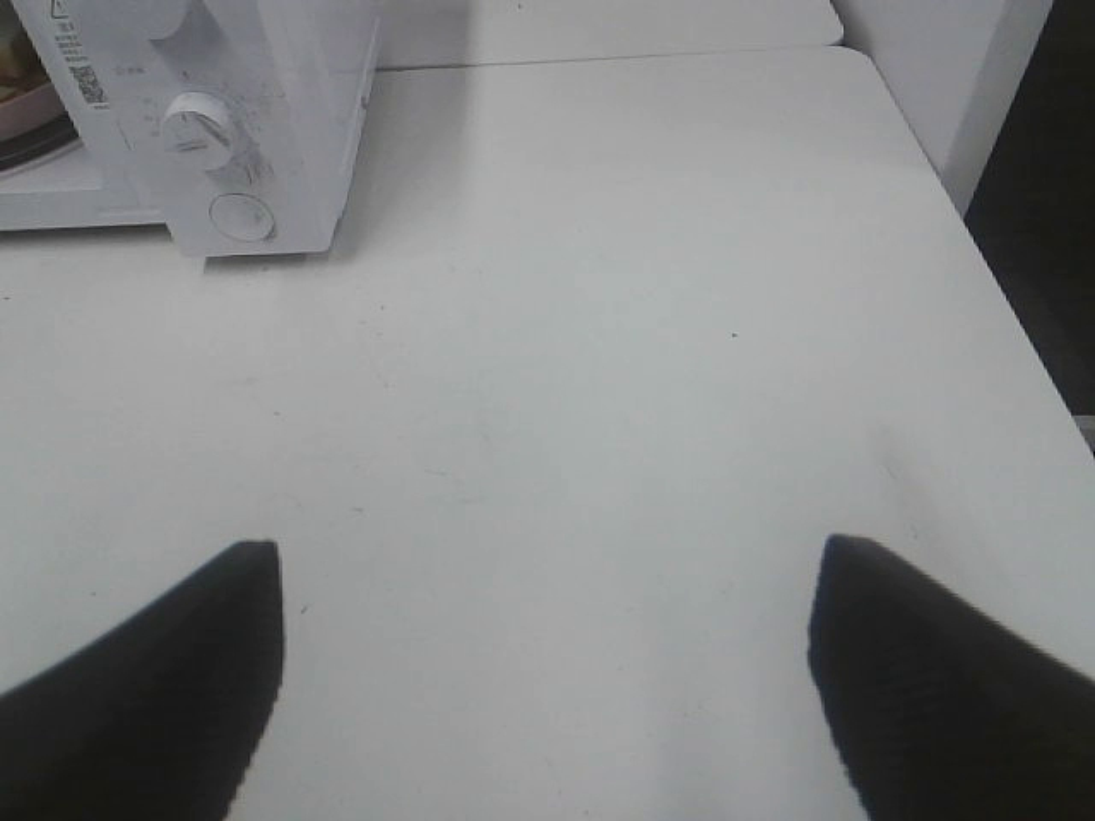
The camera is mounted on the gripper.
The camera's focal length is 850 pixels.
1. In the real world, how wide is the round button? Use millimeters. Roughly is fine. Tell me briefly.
I'd put it at 36 mm.
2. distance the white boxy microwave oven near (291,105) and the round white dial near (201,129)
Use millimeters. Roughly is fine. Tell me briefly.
Close to 48 mm.
